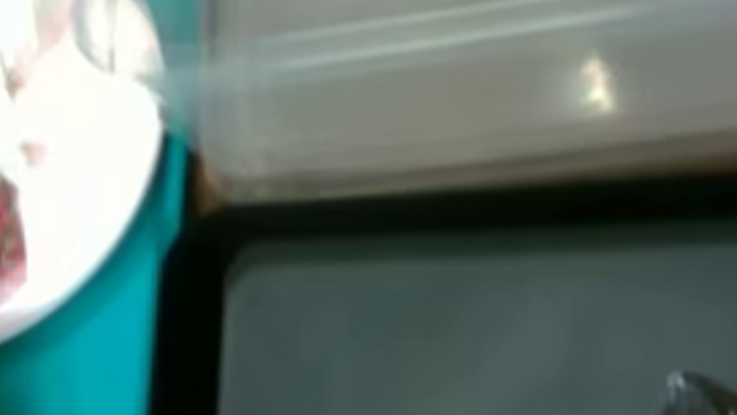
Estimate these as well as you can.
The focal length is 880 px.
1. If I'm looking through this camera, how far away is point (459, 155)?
Approximately 12.8 in.
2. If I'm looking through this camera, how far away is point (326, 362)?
Approximately 12.5 in.
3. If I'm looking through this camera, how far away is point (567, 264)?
Approximately 12.4 in.
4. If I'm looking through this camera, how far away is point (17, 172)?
Approximately 14.2 in.
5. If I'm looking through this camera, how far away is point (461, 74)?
Approximately 10.1 in.
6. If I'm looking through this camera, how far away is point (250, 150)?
Approximately 12.6 in.
